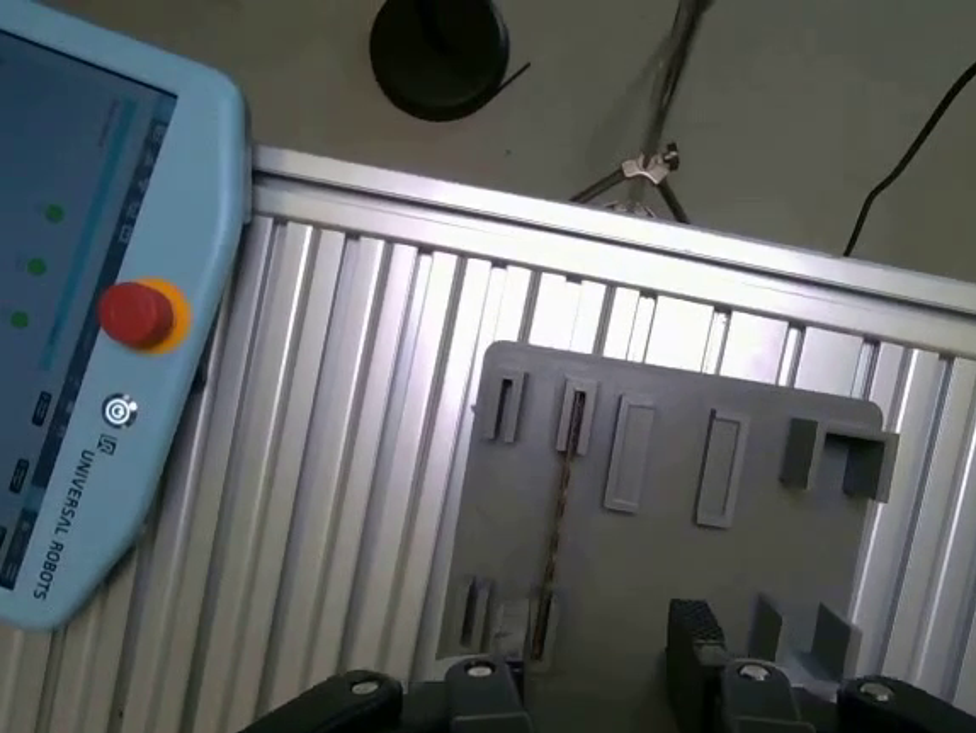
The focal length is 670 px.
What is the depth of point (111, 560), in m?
0.333
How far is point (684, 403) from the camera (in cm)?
34.2
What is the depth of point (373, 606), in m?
0.358
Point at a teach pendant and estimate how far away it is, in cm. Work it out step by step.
Position in the image: (85, 289)
Endpoints: (125, 36), (125, 553)
Apparent size = 553 - 36 = 517 px
True size ≈ 25.2 cm
Depth = focal length * true size / apparent size = 670 * 25.2 / 517 = 32.7 cm
